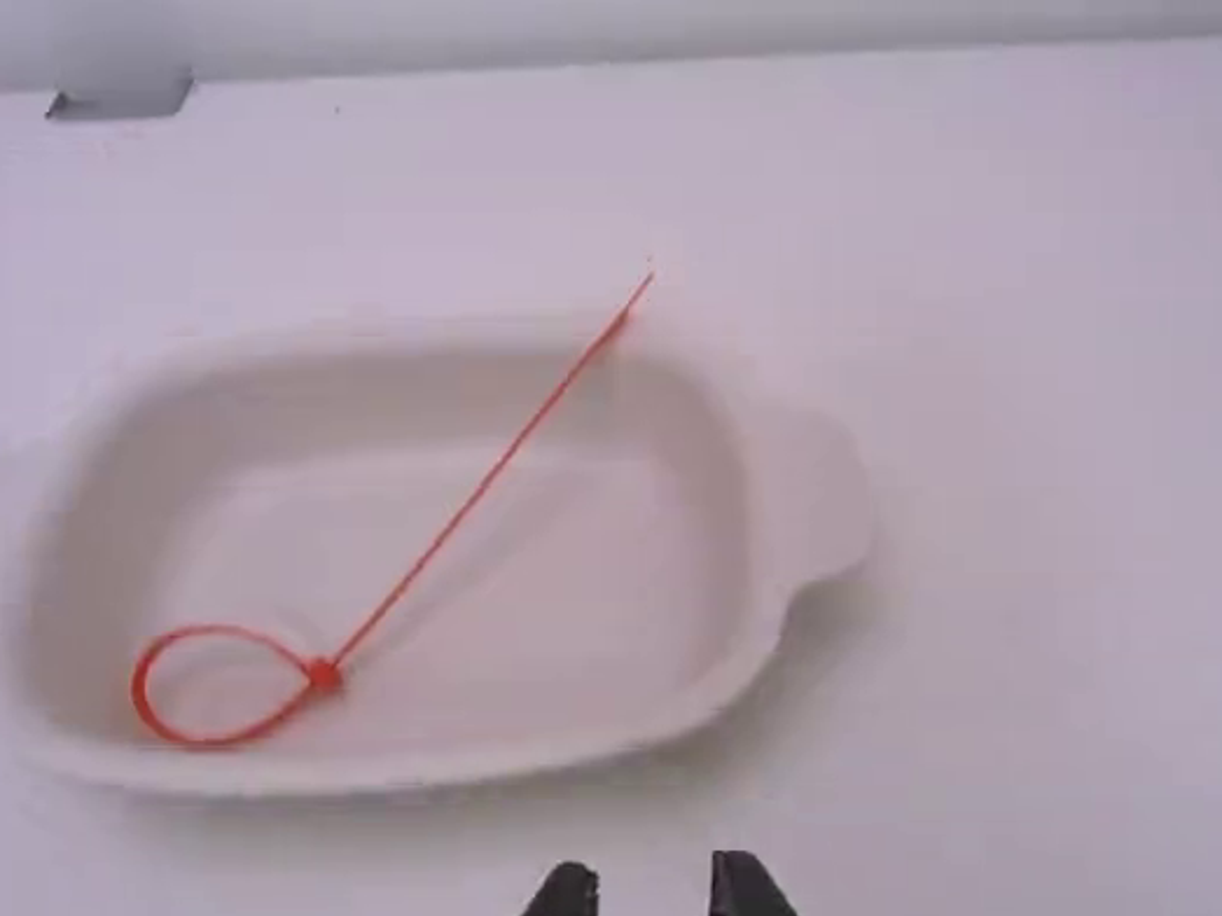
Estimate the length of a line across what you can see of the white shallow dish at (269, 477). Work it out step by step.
True span ≈ 21.0 cm
Edge pixels: (27, 575), (867, 535)
Span in pixels = √((867 - 27)² + (575 - 535)²) = 841 px
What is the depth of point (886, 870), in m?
0.22
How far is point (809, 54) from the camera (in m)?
0.46
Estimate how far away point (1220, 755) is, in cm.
23.3
